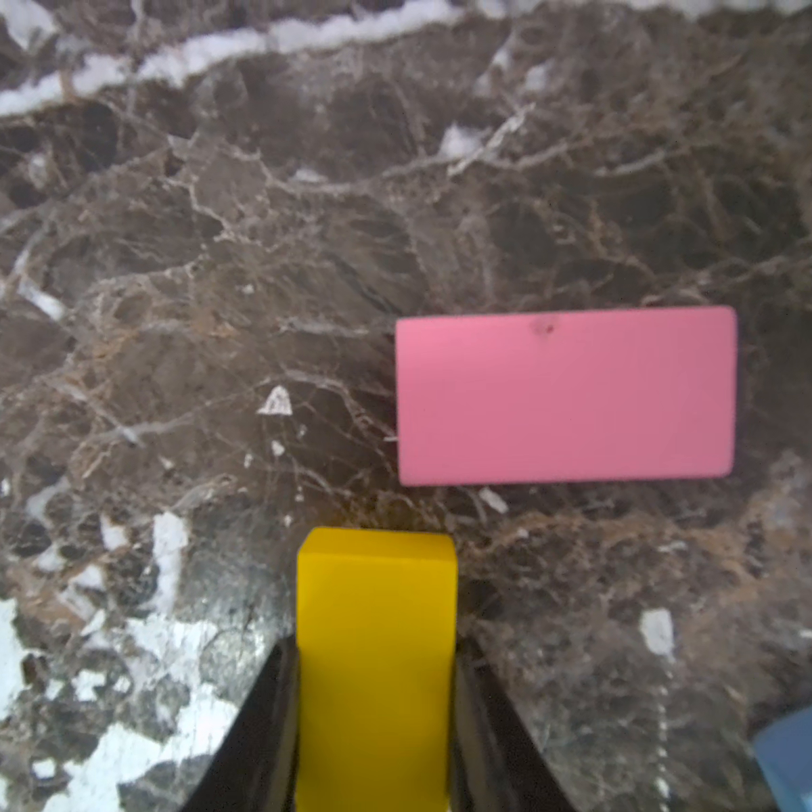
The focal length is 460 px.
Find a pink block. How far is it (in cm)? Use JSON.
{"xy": [591, 393], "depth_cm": 8.2}
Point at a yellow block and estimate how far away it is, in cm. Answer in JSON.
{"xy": [375, 582], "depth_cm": 8.1}
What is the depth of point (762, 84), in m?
0.091
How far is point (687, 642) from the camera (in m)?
0.100
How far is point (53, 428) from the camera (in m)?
0.101
